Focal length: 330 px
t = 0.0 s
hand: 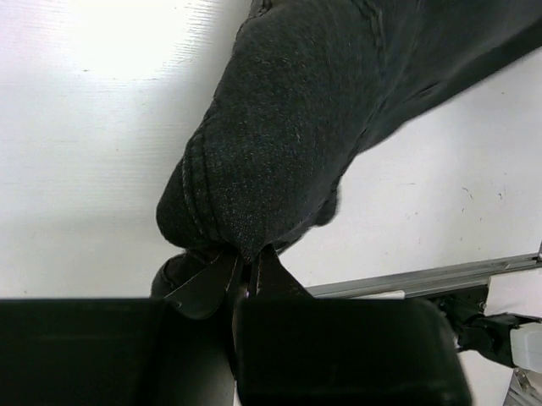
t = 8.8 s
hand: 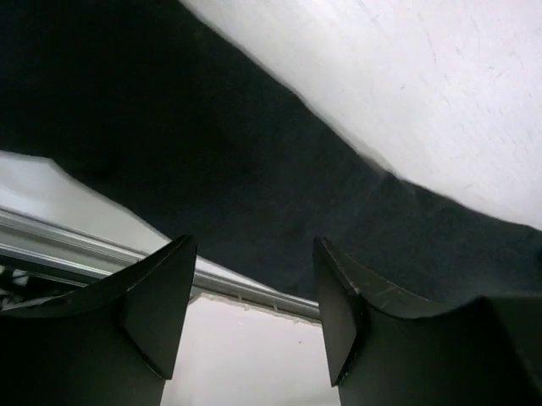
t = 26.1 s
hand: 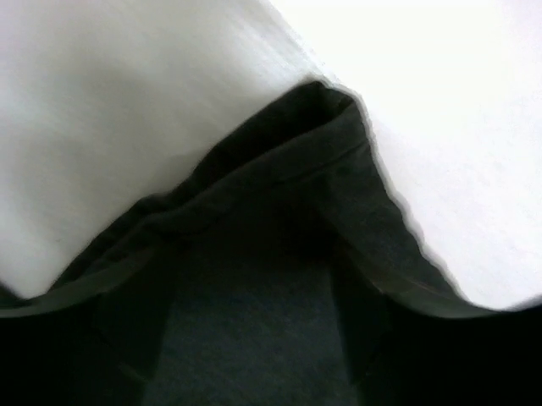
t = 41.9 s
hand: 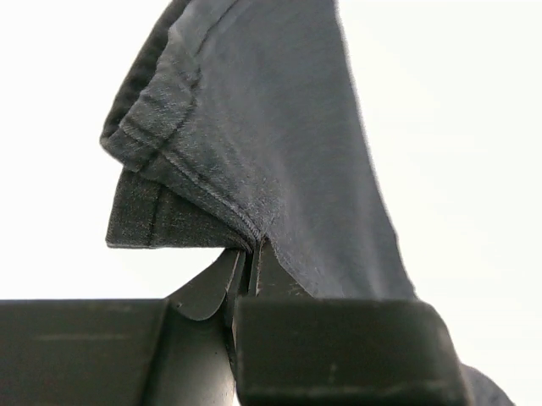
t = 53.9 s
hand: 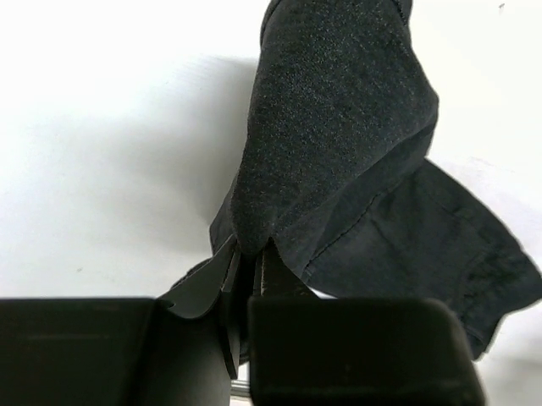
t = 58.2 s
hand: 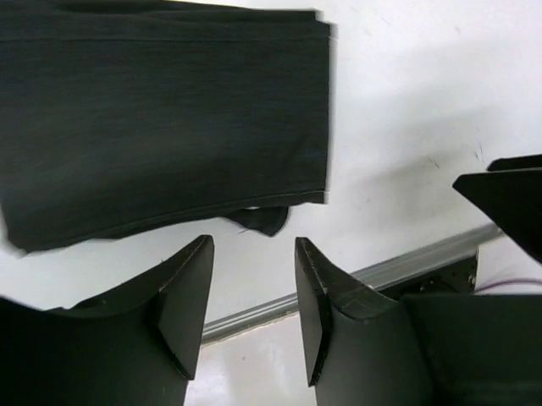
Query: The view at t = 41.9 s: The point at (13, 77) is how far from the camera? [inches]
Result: Measured from the camera, the point at (13, 77) is 7.7 inches away.
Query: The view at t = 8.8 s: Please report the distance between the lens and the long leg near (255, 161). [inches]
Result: Relative to the camera, the long leg near (255, 161) sits at a depth of 8.1 inches.
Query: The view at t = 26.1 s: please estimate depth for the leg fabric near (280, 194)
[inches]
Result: The z-distance from the camera to the leg fabric near (280, 194) is 5.2 inches.
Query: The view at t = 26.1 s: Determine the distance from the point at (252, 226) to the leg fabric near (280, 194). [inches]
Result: The straight-line distance between the point at (252, 226) and the leg fabric near (280, 194) is 0.8 inches.
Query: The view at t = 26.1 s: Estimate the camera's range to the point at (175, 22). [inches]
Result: The camera sees the point at (175, 22) at a depth of 4.1 inches.
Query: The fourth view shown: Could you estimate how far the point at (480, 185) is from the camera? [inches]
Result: Looking through the camera, the point at (480, 185) is about 14.1 inches away.
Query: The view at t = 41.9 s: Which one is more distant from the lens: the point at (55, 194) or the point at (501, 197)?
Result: Seen from the camera, of the point at (55, 194) and the point at (501, 197) the further one is the point at (501, 197).
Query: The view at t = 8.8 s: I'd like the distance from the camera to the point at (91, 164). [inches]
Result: The point at (91, 164) appears at a camera distance of 7.2 inches.
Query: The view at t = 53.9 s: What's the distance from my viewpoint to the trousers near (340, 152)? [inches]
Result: The trousers near (340, 152) lies at roughly 6.3 inches from the camera.
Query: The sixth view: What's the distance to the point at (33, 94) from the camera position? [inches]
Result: From the lens, the point at (33, 94) is about 10.2 inches away.
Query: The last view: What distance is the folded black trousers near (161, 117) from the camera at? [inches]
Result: From where the picture was taken, the folded black trousers near (161, 117) is about 11.5 inches away.
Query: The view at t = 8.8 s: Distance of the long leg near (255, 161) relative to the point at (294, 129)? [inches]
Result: Measured in 3D, the distance from the point at (294, 129) to the long leg near (255, 161) is 1.2 inches.
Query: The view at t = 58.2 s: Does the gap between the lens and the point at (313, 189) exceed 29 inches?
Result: No.
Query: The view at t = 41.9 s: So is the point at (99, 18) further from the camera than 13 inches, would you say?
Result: No.
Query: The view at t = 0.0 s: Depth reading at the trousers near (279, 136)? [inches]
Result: The range from the camera to the trousers near (279, 136) is 5.6 inches.
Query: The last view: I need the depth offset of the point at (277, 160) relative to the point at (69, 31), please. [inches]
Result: Taking the point at (69, 31) as the reference, the point at (277, 160) is farther away by 3.0 inches.
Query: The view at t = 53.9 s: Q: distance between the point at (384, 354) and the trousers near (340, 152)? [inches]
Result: A string stretched from the point at (384, 354) to the trousers near (340, 152) would measure 5.5 inches.
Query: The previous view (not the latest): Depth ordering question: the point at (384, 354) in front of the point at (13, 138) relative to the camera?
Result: Yes.
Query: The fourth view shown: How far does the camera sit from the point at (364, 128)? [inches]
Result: The depth of the point at (364, 128) is 11.1 inches.
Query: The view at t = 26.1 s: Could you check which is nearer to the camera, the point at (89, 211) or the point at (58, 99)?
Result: Measured from the camera, the closer of the point at (89, 211) and the point at (58, 99) is the point at (58, 99).
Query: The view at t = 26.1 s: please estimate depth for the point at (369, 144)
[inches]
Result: The distance from the camera to the point at (369, 144) is 5.0 inches.
